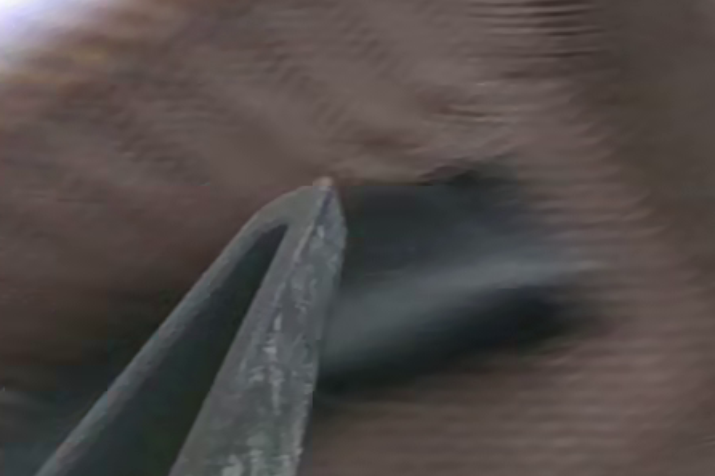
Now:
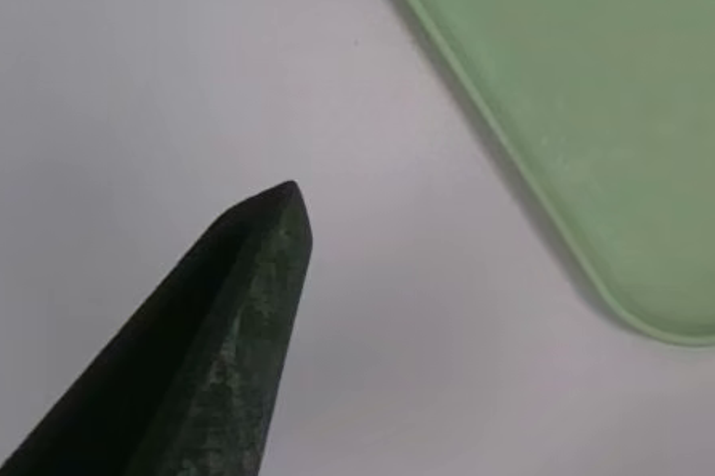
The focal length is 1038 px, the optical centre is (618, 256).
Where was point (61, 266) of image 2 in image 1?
out of view
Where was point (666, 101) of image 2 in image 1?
out of view
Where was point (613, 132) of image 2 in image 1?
out of view
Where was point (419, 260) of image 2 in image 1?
out of view
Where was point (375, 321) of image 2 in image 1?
out of view
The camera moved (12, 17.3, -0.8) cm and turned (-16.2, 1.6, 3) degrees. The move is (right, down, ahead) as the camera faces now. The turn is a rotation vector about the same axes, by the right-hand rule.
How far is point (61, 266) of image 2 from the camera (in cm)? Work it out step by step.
Match in image 1: out of view, so can't triangulate
Depth by eye ~ 33.1 cm
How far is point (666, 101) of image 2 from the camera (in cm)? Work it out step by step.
Match in image 1: out of view, so can't triangulate
Depth by eye ~ 31.2 cm
